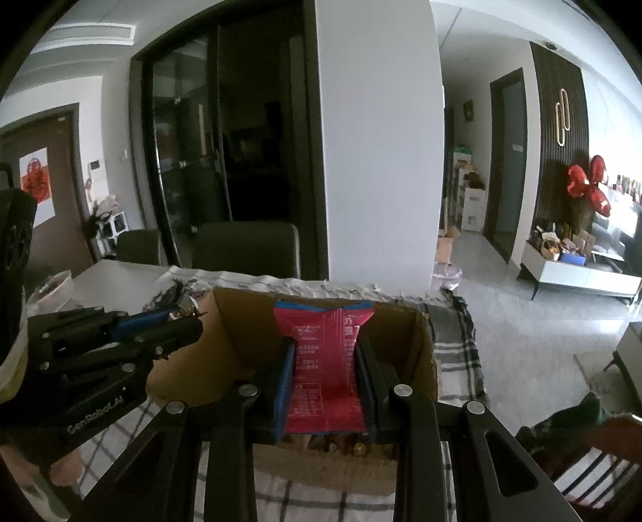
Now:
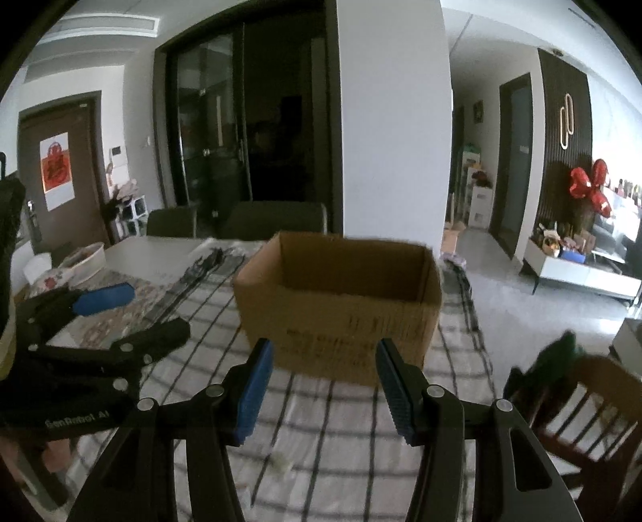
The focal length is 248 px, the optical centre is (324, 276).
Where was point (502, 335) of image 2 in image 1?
[502, 348]
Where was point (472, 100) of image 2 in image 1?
[462, 99]
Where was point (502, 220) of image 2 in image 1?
[496, 222]
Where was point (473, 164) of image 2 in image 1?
[464, 164]
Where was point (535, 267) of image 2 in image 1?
[533, 272]
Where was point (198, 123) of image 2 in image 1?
[174, 133]
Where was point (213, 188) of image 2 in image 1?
[191, 202]
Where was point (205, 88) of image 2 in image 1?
[180, 97]
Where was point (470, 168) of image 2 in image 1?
[462, 169]
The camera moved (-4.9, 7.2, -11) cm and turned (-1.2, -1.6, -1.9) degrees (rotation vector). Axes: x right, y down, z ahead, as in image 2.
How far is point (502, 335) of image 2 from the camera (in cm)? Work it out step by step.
Match in image 1: (502, 348)
Lens distortion: too large to triangulate
Estimated depth ≈ 126.9 cm
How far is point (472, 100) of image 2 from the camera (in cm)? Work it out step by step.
Match in image 1: (462, 99)
Lens distortion: too large to triangulate
Estimated depth ≈ 276.9 cm
